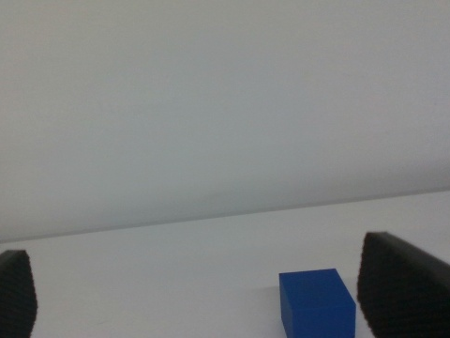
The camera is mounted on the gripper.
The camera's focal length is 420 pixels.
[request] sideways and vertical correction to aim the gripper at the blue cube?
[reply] right: 10.4 centimeters, then down: 14.8 centimeters
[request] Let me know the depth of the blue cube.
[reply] 33.4 centimeters
